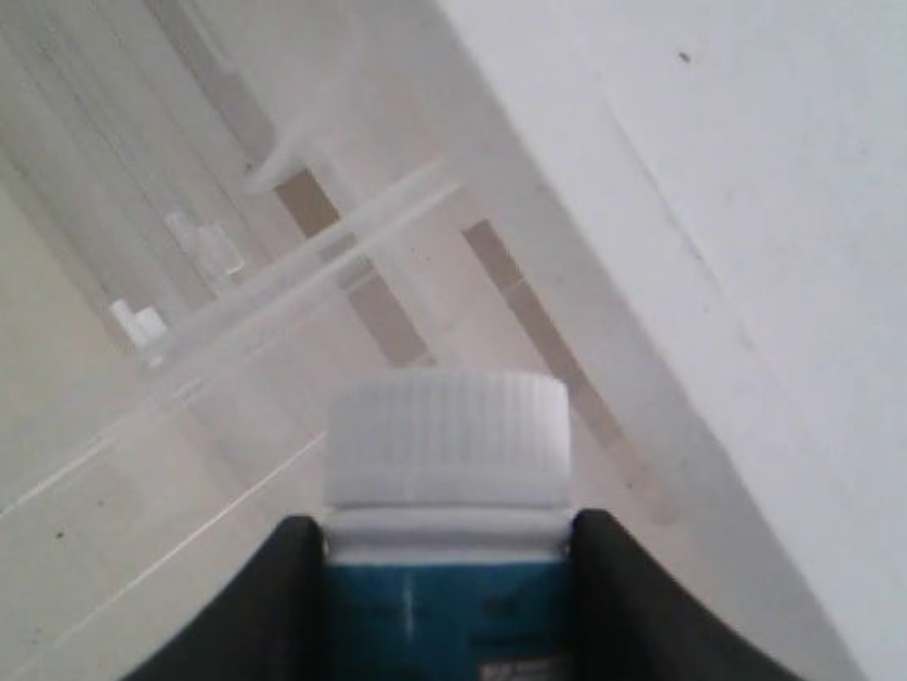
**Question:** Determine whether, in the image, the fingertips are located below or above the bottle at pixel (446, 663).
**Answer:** above

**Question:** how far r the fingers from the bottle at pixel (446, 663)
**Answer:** about 2.6 cm

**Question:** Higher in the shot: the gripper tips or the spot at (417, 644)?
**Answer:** the gripper tips

